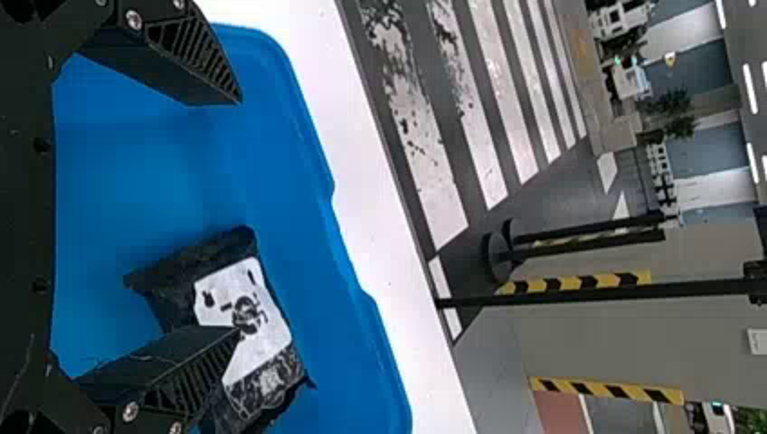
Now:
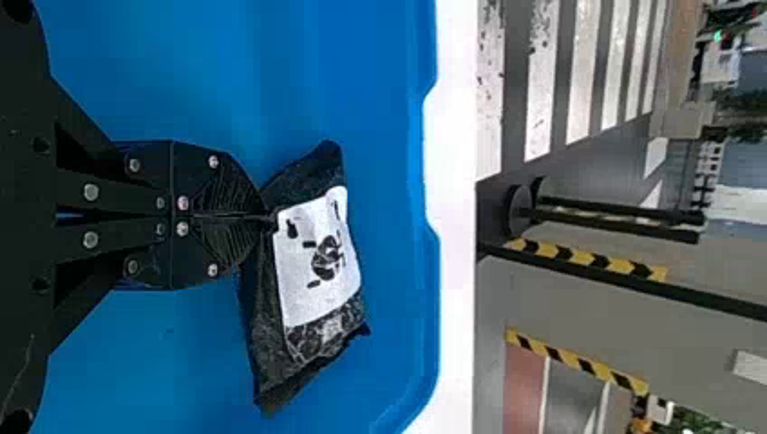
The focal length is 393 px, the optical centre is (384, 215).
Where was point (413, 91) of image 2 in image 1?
[319, 192]
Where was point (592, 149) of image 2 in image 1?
[546, 181]
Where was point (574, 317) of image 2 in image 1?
[586, 344]
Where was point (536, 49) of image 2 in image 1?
[465, 112]
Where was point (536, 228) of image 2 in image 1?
[520, 268]
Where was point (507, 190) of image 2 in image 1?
[481, 241]
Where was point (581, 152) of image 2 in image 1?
[537, 187]
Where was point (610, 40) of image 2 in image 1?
[527, 87]
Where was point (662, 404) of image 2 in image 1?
[719, 411]
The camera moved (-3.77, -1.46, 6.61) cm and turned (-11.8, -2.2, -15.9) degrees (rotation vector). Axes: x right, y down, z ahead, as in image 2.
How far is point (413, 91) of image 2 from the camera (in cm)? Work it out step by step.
Same point in image 1: (319, 192)
Lens distortion: small
Without the rotation = (319, 192) rotated by (11.8, 2.2, 15.9) degrees = (353, 94)
Parallax in x = 353 - 413 = -60 px
Pixels from centre = 353 - 384 = -31 px
Depth = (focal length * move right - pixels from centre * move ahead) / parallax = (393 * (-3.77) - (-31) * 6.61) / (-60) = (-1481.61 - (-204.91)) / (-60) = -1276.7 / (-60) = 21.3 cm
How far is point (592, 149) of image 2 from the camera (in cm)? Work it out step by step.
Same point in image 1: (546, 181)
Lens distortion: small
Without the rotation = (546, 181) rotated by (11.8, 2.2, 15.9) degrees = (583, 148)
Parallax in x = 583 - 592 = -9 px, too small to triangulate
Depth by eye ≈ 343.4 cm
